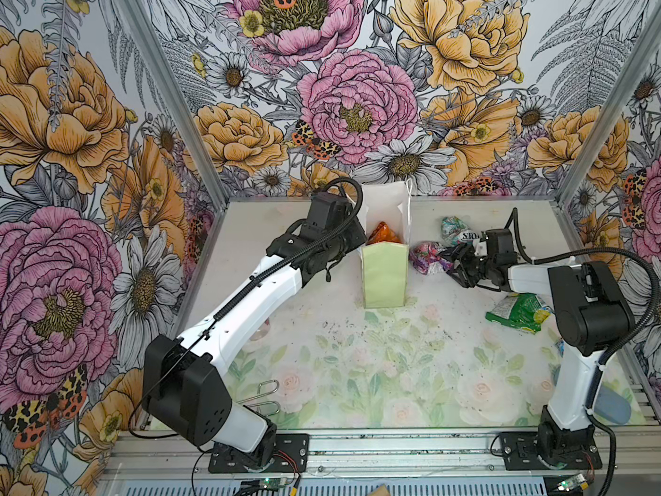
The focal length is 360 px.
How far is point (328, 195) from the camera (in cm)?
64.3
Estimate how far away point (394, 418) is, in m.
0.804
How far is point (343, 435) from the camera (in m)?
0.788
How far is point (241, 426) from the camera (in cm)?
57.8
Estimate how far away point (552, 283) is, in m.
0.591
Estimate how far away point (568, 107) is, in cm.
102.1
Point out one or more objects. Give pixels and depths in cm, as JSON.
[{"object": "white green paper bag", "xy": [385, 265], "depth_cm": 81.0}, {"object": "orange corn chips bag", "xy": [382, 233], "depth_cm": 99.0}, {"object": "metal paper clip", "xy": [249, 400], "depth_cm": 82.6}, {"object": "aluminium front rail", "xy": [422, 455], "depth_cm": 76.9}]
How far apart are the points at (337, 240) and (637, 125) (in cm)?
84.4
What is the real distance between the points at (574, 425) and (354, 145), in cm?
88.3
